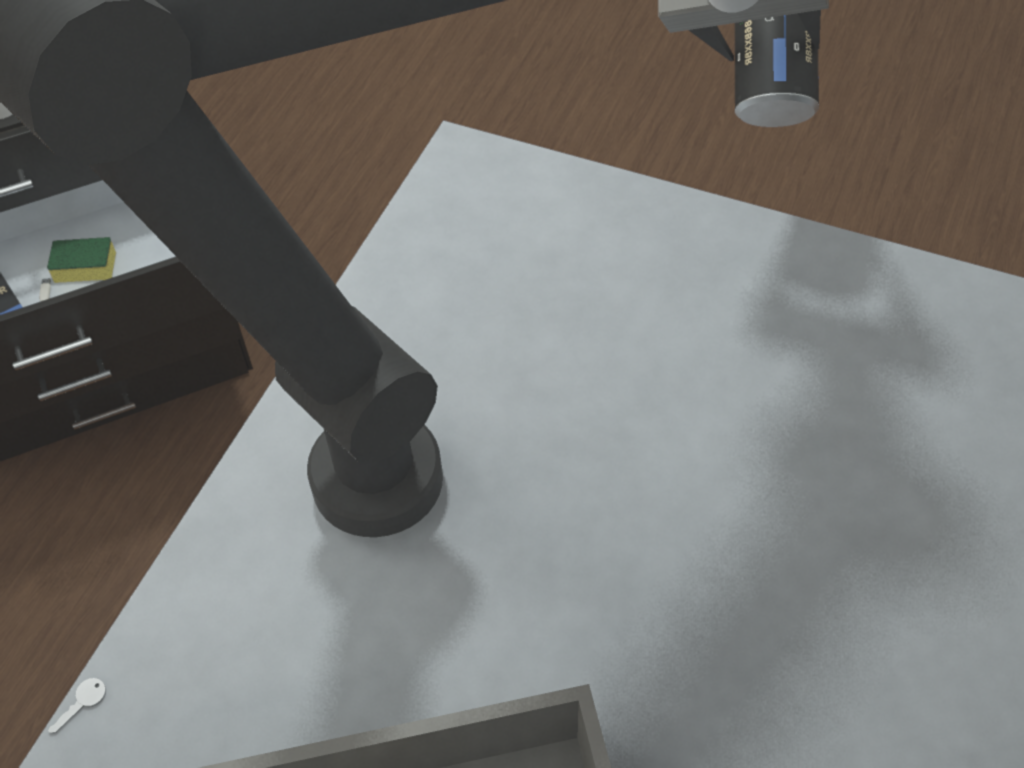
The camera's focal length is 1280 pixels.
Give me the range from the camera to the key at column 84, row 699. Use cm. 99.9 centimetres
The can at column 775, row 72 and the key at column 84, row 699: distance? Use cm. 77.3 centimetres
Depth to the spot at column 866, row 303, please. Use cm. 121.2 centimetres
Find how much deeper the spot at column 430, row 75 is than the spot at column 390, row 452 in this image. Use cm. 175.1 centimetres
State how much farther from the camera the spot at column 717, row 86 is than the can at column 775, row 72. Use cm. 158.3 centimetres
